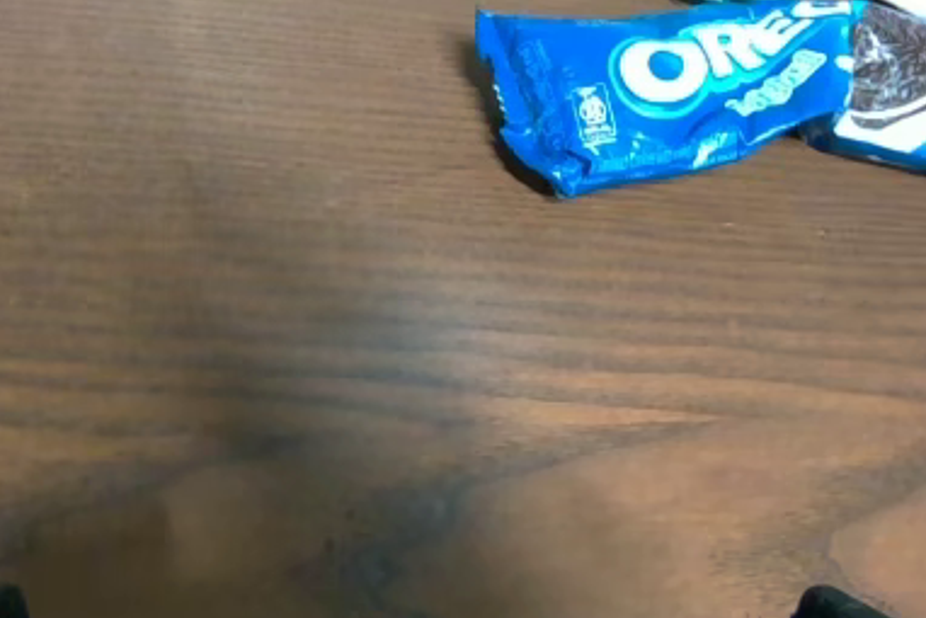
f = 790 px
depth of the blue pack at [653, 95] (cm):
21.7
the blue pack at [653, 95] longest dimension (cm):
10.2
